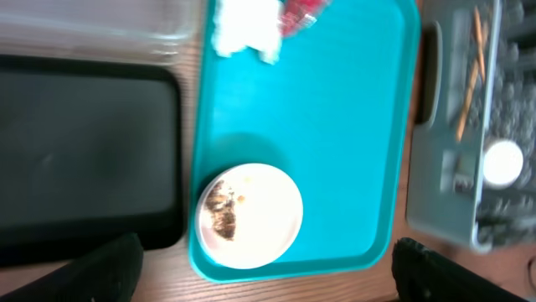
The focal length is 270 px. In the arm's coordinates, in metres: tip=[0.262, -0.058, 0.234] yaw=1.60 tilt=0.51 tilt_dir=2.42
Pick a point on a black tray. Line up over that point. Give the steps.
Black tray: pixel (90, 122)
Going straight down, the gripper lands at: (195, 163)
Error right in the image ≈ -0.104 m
Error up in the image ≈ 0.044 m
Image right, in the arm's axes = (cos(yaw), sin(yaw)) = (cos(1.60), sin(1.60)) = (-0.029, 1.000)
Image up, in the arm's axes = (-sin(yaw), cos(yaw)) = (-1.000, -0.029)
Move = error right · image right + error up · image up = -0.104 · (-0.029, 1.000) + 0.044 · (-1.000, -0.029) = (-0.041, -0.105) m
Goal = tip + move = (0.262, -0.058) + (-0.041, -0.105) = (0.221, -0.163) m
Length of the move = √((-0.041)² + (-0.105)²) = 0.113 m
Lined up already (within 0.02 m)? 0.113 ≥ 0.02, so no
